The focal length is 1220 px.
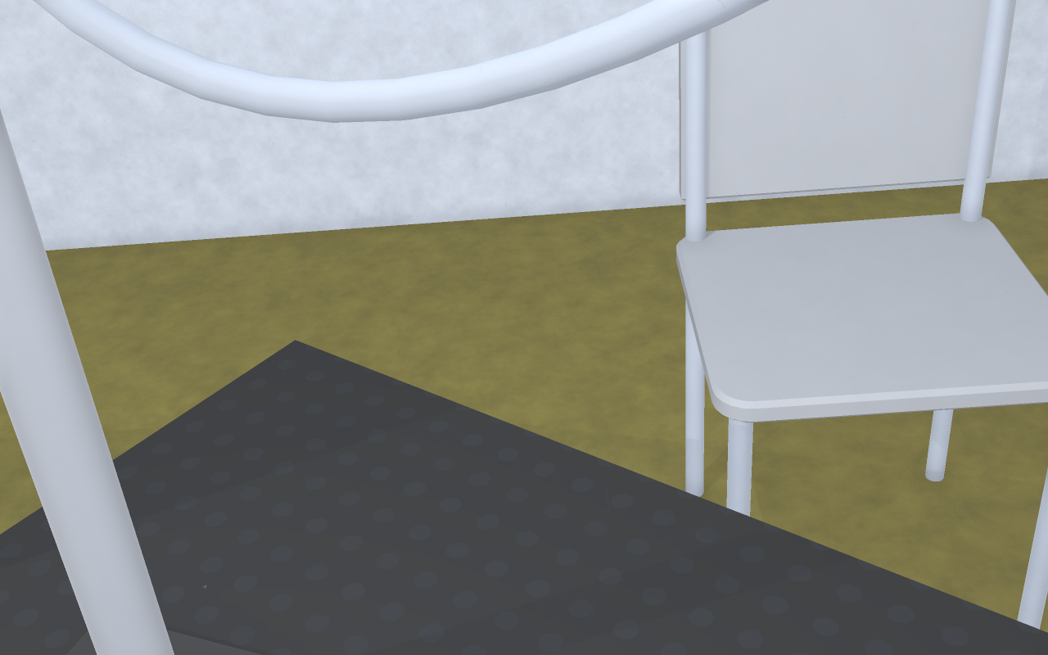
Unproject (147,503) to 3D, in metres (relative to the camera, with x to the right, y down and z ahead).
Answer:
(-0.201, 0.094, 0.653)

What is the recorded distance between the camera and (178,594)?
592mm

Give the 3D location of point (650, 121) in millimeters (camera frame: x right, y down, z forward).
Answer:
(278, -453, 2682)

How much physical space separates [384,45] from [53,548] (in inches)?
81.83

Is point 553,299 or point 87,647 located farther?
point 553,299

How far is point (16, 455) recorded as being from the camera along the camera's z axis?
2.155 meters

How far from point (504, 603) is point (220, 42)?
222.0 centimetres

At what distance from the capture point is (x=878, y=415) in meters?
2.076

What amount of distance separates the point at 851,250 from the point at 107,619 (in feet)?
4.382

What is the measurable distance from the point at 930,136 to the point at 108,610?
4.609 ft

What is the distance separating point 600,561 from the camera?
59.0 centimetres

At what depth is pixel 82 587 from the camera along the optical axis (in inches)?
17.77

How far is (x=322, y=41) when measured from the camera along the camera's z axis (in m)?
2.573

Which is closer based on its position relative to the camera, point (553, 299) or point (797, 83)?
point (797, 83)

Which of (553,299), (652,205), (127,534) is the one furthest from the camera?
(652,205)

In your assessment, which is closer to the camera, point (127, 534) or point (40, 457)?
point (40, 457)

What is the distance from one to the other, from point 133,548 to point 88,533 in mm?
23

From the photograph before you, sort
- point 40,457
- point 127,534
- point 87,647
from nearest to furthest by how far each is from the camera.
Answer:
1. point 40,457
2. point 127,534
3. point 87,647

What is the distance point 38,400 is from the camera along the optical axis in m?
0.406

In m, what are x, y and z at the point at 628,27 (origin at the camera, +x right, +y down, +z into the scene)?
(0.023, -0.066, 0.269)

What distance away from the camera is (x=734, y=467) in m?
1.417

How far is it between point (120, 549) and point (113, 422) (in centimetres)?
187.2

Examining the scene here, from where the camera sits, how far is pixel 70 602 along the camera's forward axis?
593 millimetres
